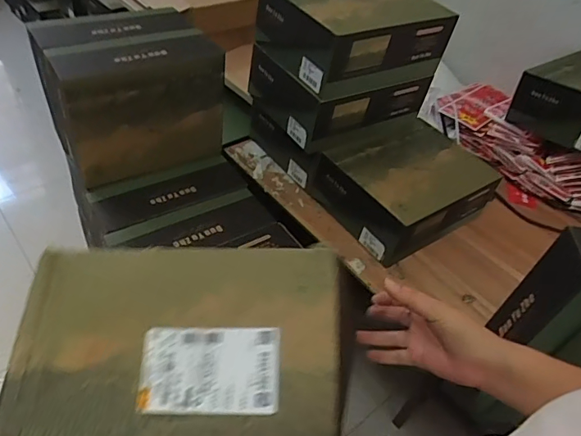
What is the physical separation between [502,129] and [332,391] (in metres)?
1.048

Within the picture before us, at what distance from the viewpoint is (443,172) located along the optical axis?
1005mm

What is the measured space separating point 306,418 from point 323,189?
680mm

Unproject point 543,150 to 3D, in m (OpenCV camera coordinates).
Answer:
(0.632, -0.169, 1.181)

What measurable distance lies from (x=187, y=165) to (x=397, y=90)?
0.493 metres

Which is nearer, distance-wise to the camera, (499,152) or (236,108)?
(499,152)

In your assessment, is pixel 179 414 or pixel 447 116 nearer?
pixel 179 414

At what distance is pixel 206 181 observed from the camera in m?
1.021

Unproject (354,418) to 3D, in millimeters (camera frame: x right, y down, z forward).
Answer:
(202, 636, 1471)

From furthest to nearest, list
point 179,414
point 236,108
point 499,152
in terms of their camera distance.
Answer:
point 236,108, point 499,152, point 179,414

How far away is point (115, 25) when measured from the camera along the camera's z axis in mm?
1006

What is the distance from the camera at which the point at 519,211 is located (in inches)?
46.05

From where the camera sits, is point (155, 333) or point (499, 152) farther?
point (499, 152)

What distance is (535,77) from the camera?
1.134 metres

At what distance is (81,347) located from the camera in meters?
0.445

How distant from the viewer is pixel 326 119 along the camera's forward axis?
3.057 feet

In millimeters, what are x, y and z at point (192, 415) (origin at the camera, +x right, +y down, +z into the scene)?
(-88, 178, 412)

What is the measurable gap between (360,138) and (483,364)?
0.668 metres

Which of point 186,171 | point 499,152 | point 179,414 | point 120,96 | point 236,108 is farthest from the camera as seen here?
point 236,108

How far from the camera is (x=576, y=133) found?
1.073 m

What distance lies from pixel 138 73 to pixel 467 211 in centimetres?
75.4

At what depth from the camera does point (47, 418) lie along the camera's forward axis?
0.418 metres

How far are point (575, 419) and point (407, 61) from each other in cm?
81.7
